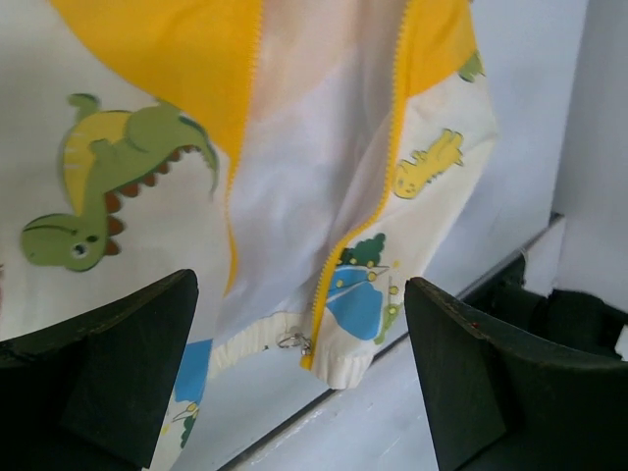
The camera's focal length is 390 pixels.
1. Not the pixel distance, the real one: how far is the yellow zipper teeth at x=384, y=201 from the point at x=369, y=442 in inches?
12.5 in
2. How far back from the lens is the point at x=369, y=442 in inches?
16.4 in
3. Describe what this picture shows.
Two dark gripper fingers are held over an open, zip-up piece of children's clothing with a cartoon dinosaur print, lying on a pale surface.
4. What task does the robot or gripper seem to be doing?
Handling a garment, perhaps to zip or fold it
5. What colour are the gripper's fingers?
The gripper's fingers are black.
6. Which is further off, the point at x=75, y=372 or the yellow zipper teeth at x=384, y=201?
the yellow zipper teeth at x=384, y=201
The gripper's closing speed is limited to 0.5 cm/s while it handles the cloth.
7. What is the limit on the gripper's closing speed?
0.5 cm/s
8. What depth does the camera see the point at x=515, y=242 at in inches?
23.1 in
